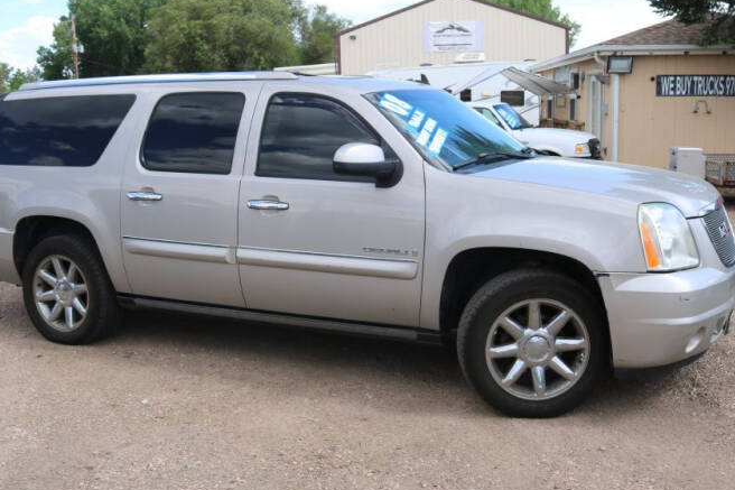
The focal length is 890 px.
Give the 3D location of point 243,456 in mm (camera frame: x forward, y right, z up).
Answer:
(4200, -584, -997)

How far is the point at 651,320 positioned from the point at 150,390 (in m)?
2.82

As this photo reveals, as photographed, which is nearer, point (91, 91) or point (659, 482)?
point (659, 482)

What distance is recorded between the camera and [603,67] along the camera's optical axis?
18347 millimetres

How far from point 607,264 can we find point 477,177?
82 centimetres

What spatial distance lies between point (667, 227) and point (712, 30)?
1352 cm

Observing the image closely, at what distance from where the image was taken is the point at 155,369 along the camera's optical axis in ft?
18.4

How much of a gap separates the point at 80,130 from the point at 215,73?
102 centimetres

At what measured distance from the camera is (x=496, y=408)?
466 centimetres

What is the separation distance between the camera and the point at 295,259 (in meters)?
5.07

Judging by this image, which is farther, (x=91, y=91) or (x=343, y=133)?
(x=91, y=91)

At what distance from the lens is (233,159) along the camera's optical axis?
531cm

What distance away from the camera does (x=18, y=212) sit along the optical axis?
241 inches

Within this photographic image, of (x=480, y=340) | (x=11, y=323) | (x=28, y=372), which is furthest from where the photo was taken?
(x=11, y=323)

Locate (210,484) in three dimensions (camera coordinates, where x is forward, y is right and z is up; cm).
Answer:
(390, -69, -105)

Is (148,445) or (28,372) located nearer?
(148,445)

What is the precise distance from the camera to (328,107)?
512 centimetres

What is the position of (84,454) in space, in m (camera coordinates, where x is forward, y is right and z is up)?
(4.26, -1.36, -1.01)

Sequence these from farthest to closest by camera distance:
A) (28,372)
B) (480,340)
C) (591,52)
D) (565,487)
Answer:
(591,52), (28,372), (480,340), (565,487)

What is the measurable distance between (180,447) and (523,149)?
2893 mm

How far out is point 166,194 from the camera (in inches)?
216

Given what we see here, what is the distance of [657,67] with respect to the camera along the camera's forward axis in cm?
1766

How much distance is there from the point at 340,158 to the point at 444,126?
0.88 metres
